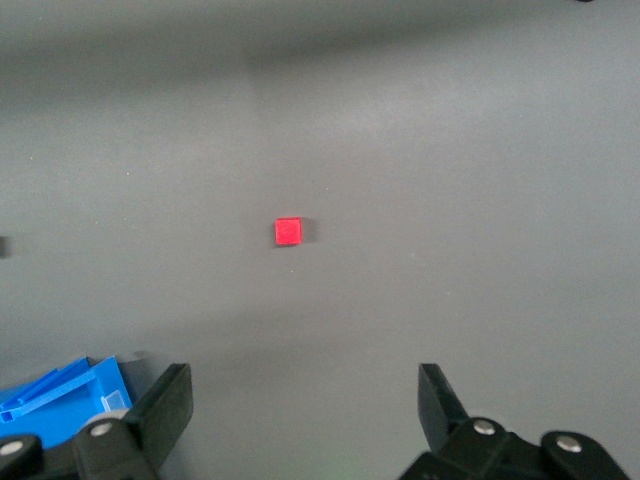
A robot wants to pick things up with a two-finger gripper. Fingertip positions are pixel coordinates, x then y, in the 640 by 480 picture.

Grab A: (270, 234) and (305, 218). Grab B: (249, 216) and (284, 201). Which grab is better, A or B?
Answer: A

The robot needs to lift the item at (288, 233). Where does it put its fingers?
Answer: [[270, 229], [307, 229]]

